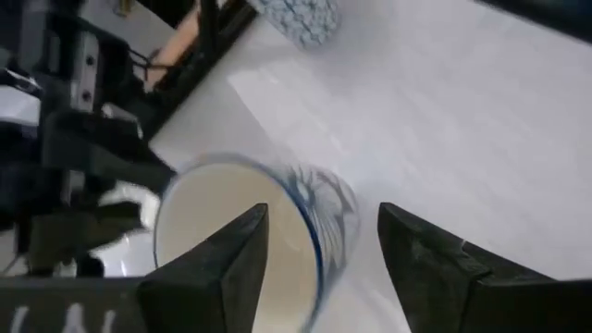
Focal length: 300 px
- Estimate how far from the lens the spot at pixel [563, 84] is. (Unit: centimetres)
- Estimated at 21.9 centimetres.
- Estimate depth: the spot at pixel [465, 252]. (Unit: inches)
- 2.7 inches.
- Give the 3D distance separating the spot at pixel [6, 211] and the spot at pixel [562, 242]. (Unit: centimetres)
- That's roughly 33.2 centimetres.
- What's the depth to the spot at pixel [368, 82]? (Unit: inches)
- Somewhere near 12.1 inches.
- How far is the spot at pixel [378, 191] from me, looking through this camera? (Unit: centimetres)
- Close to 26.7 centimetres.
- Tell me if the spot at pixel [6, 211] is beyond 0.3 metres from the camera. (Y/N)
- N
